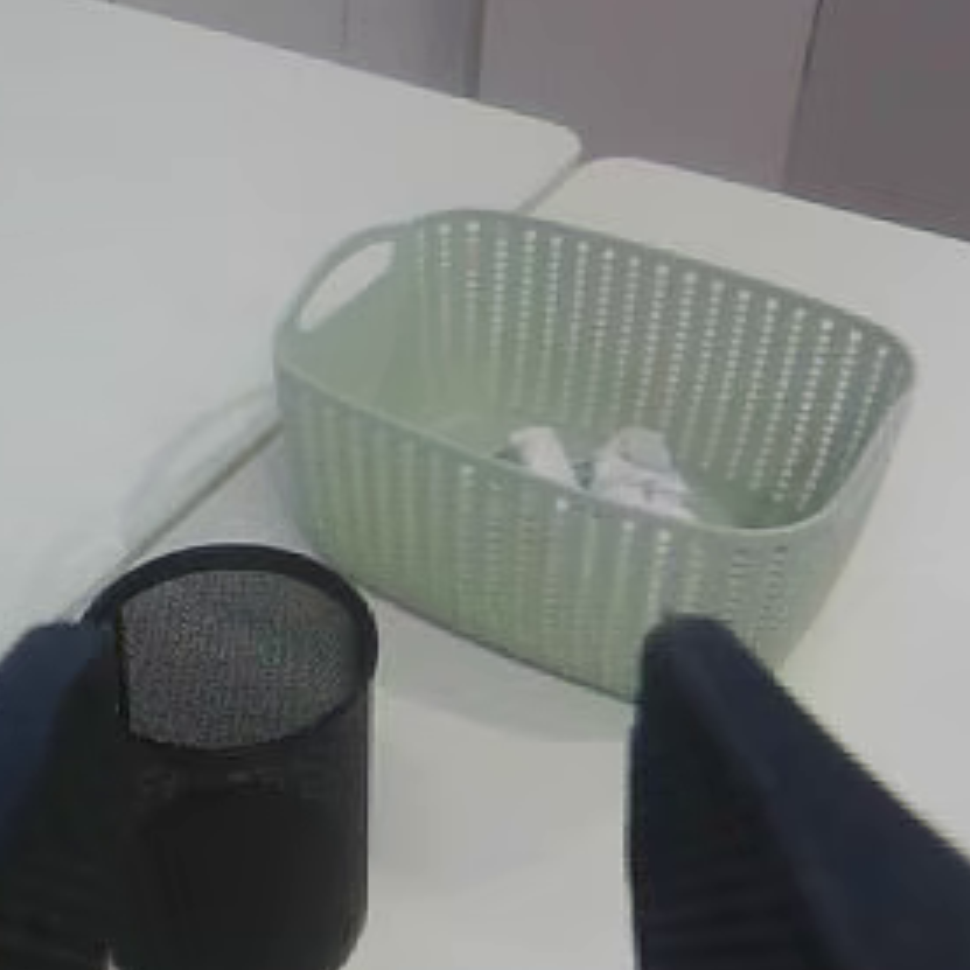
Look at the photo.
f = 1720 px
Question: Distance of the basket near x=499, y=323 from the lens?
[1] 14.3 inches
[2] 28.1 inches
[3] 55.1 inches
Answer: 2

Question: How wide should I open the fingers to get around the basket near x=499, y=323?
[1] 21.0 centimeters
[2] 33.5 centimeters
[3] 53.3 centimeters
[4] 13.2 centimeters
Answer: 1

